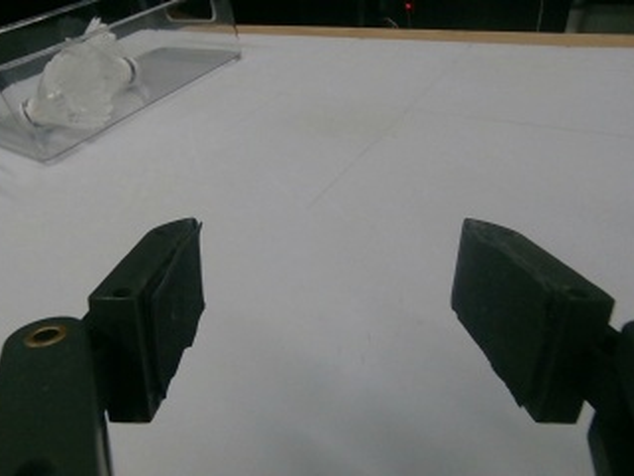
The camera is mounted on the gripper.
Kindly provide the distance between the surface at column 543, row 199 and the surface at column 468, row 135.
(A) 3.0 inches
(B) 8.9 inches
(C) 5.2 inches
A
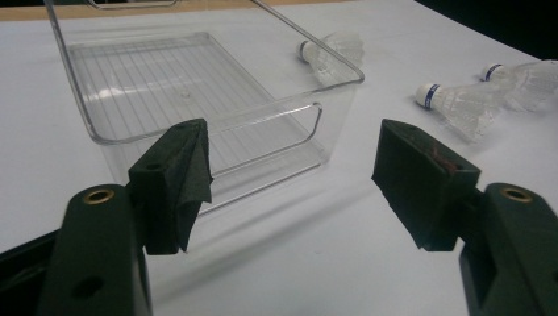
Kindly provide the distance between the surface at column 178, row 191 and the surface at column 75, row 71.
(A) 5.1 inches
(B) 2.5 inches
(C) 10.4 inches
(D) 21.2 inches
C
